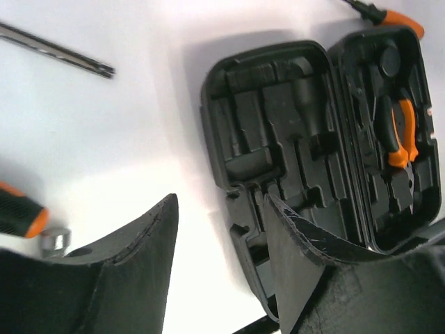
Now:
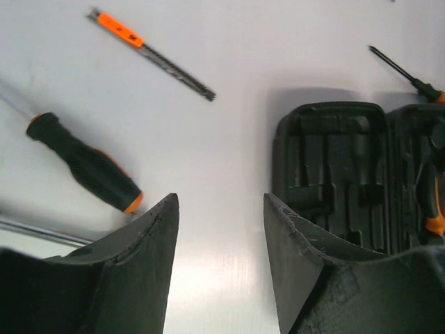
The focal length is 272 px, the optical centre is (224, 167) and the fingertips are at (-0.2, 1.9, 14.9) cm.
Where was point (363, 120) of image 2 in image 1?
[303, 62]
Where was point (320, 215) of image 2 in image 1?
[271, 180]
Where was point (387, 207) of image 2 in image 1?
[344, 153]
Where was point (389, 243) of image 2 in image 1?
[351, 190]
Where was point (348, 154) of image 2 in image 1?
[291, 104]
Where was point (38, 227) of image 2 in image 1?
out of view
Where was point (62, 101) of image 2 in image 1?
out of view
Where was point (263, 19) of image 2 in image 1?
out of view
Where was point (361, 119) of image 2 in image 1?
[301, 60]
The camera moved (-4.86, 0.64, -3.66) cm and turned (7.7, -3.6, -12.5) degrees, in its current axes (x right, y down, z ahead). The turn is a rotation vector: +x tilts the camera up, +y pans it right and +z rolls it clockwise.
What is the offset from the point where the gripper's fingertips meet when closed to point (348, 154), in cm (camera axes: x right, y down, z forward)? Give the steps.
Match in image 1: (291, 104)
Lens distortion: small
With the camera's turn undone = (291, 104) rotated by (-7.7, 3.6, 12.5) degrees = (316, 158)
Shift in x = 316 - 348 = -32 px
Pixels from centre = 316 - 224 = 92 px
Depth = (focal length * move right - pixels from centre * move ahead) / shift = (272 * (-4.86) - 92 * (-3.66)) / (-32) = (-1321.92 - (-336.72)) / (-32) = -985.2 / (-32) = 30.8 cm
Right of the camera = (x - centre x) * depth / focal length = (348 - 224) * 30.8 / 272 = 14.0 cm
Down from the camera = (y - centre y) * depth / focal length = (154 - 167) * 30.8 / 272 = -1.5 cm
Offset = (right, down, depth) - fingertips = (14.0, -1.5, 30.8) - (-0.2, 1.9, 14.9) = (14.2, -3.4, 15.9) cm
If I closed now, would that point be between the fingertips? no
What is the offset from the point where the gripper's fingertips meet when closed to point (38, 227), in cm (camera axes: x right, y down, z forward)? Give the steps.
Match in image 1: out of view, so can't triangulate
Depth ≈ 20.7 cm
Right of the camera ≈ -14.4 cm
Down from the camera ≈ 4.6 cm
Offset = (right, down, depth) - fingertips = (-14.4, 4.6, 20.7) - (-0.2, 1.9, 14.9) = (-14.2, 2.7, 5.8) cm
If I closed now, would that point be between the fingertips? no
